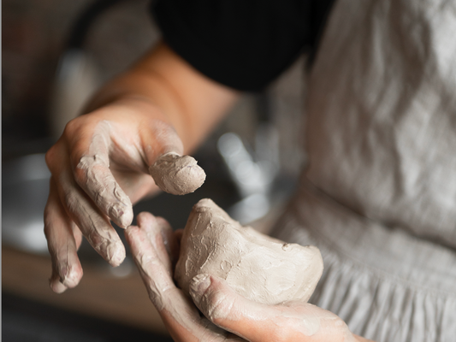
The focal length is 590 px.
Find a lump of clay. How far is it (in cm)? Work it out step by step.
Location: (245, 259)
Edge pixels: (183, 237), (315, 283)
Apparent span = √((315 - 183)² + (283 - 237)²) = 140 px
Real span ≈ 9.3 cm
Distance from the camera = focal length · real span / apparent span = 590 · 9.3 / 140 = 39.2 cm
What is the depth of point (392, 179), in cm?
45.6
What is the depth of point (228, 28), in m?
0.556
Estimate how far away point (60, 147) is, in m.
0.401
